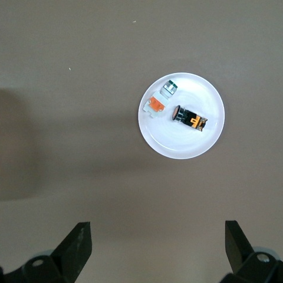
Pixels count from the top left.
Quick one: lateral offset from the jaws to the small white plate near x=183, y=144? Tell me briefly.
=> Maybe 3.8 cm to the right.
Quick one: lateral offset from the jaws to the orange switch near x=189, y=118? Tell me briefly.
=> Maybe 4.8 cm to the right.
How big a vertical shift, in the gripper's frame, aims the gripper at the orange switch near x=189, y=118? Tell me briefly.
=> Roughly 7.3 cm up.
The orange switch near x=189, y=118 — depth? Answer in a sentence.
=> That's 47.0 cm.
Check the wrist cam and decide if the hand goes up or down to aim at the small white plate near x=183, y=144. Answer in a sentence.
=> It's up.
